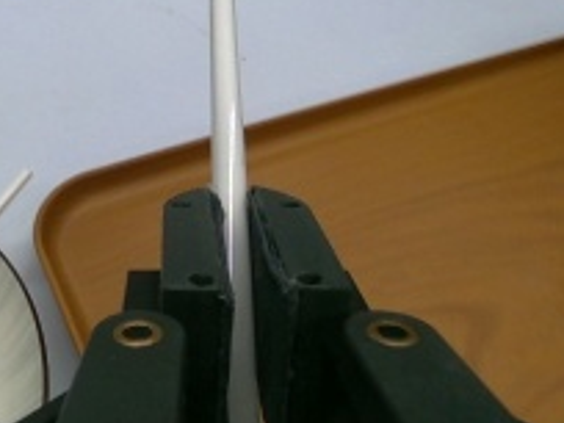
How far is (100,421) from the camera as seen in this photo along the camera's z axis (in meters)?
0.05

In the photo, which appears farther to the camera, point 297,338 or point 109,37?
point 109,37

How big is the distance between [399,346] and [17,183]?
0.21 metres

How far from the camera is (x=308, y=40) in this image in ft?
1.21

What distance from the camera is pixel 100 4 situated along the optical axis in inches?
14.06

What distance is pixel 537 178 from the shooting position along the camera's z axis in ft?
1.04

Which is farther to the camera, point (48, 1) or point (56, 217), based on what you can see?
point (48, 1)

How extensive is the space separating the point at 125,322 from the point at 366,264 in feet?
0.65

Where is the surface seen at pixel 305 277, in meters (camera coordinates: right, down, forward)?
(0.003, 0.009, 0.081)

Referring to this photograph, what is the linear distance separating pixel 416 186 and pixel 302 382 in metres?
0.23

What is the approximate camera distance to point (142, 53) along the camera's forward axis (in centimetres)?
33.0

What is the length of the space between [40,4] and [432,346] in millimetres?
350

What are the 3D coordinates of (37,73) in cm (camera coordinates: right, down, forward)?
(-13.0, -7.4, 30.2)

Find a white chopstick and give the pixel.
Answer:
(222,81)

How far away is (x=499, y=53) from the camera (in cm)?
39.7

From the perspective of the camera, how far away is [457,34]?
404 millimetres

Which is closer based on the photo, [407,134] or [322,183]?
[322,183]

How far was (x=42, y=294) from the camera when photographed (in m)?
0.22
